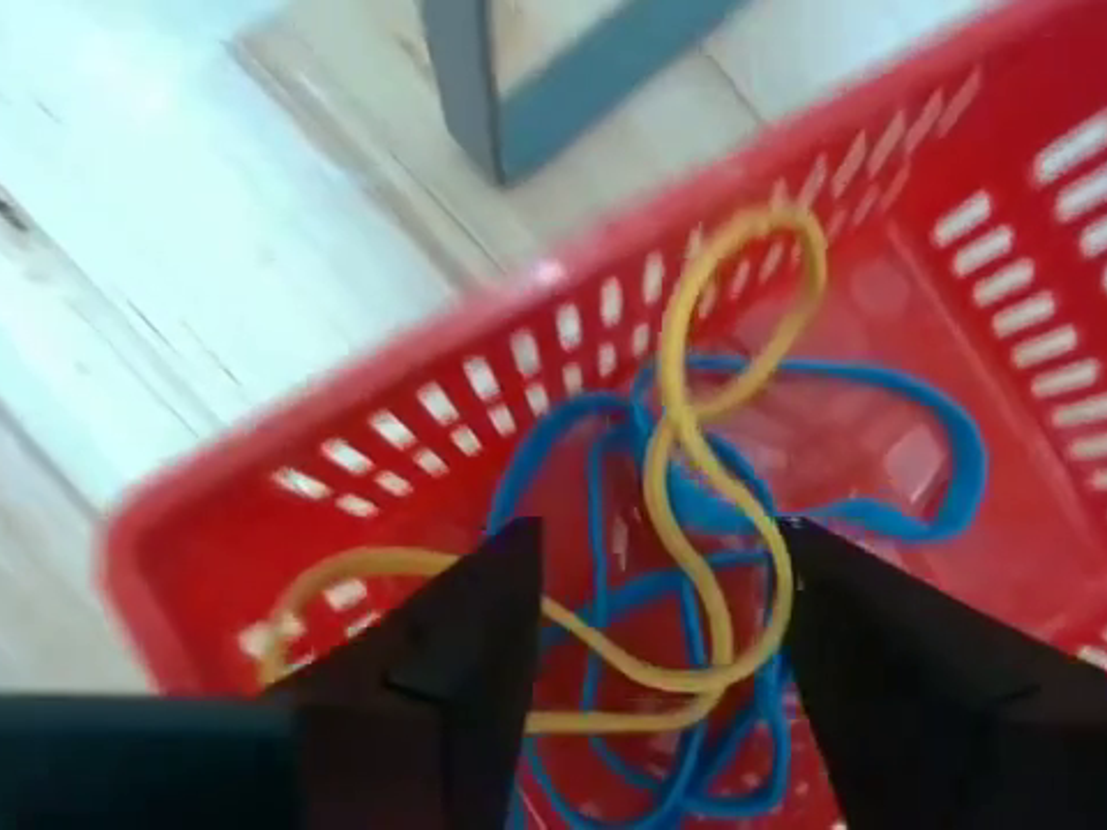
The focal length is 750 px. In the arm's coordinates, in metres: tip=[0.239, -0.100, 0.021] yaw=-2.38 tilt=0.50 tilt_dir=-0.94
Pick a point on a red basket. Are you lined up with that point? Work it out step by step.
Red basket: pixel (1078, 252)
Going straight down, the gripper lands at: (633, 539)
Offset right in the image: about 0.075 m
Offset up in the image: about 0.050 m
Image right, in the arm's axes = (cos(yaw), sin(yaw)) = (cos(-2.38), sin(-2.38)) = (-0.724, -0.690)
Image up, in the arm's axes = (-sin(yaw), cos(yaw)) = (0.690, -0.724)
Move = offset right * image right + offset up * image up = 0.075 * (-0.724, -0.690) + 0.050 * (0.690, -0.724) = (-0.020, -0.088) m
Goal = tip + move = (0.239, -0.100) + (-0.020, -0.088) = (0.219, -0.188) m
Distance to move = sqrt((-0.020)^2 + (-0.088)^2) = 0.090 m
Lined up (within 0.02 m)? 0.090 >= 0.02, so no
